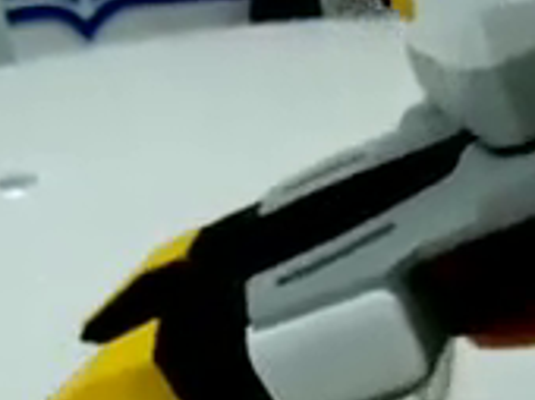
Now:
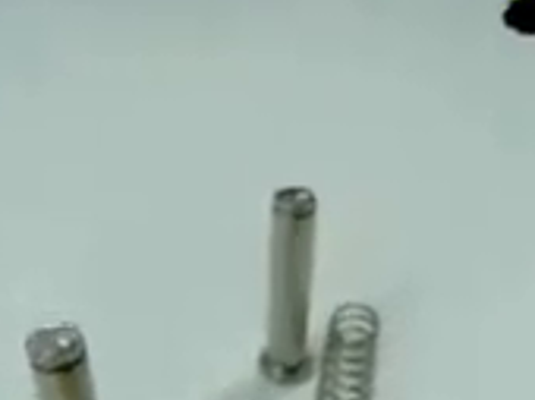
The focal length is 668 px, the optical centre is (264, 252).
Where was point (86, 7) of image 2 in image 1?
[211, 96]
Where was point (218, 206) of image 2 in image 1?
hidden
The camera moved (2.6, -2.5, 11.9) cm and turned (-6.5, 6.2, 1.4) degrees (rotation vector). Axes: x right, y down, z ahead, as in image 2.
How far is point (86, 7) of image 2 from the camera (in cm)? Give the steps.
Match in image 1: (211, 96)
Lens distortion: too large to triangulate
Depth by eye ≈ 61.4 cm
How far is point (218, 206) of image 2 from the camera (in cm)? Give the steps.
Match in image 1: hidden, so can't triangulate
Depth by eye ≈ 28.6 cm
